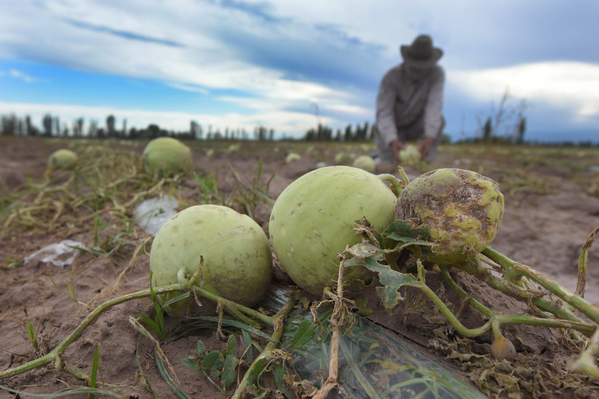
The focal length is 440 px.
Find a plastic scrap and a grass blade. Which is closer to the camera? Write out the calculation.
Plastic scrap: pixel (55, 254), depth ≈ 138.3 cm
Grass blade: pixel (234, 325), depth ≈ 78.6 cm
Compare the depths: 78.6 < 138.3
Closer to the camera: grass blade
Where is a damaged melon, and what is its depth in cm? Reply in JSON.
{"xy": [454, 211], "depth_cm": 70.6}
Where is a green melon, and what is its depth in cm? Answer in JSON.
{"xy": [326, 221], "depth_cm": 76.6}
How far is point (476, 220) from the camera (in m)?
0.702
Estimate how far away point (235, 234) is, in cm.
83.5
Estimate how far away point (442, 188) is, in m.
0.720
